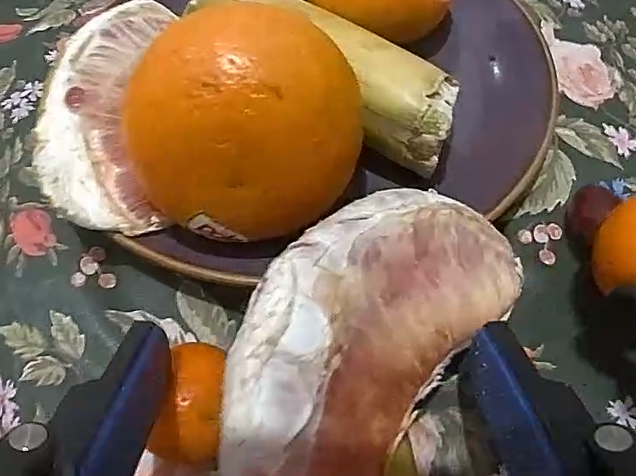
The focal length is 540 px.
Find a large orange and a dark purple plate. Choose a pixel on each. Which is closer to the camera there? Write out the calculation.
Large orange: pixel (242, 105), depth ≈ 12.2 cm
Dark purple plate: pixel (488, 42), depth ≈ 21.0 cm
Comparison: 12.2 < 21.0
Answer: large orange
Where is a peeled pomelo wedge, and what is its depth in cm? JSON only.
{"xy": [358, 317], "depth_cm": 10.5}
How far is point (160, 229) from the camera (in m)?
0.16
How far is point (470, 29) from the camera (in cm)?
21.6
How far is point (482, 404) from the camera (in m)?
0.10
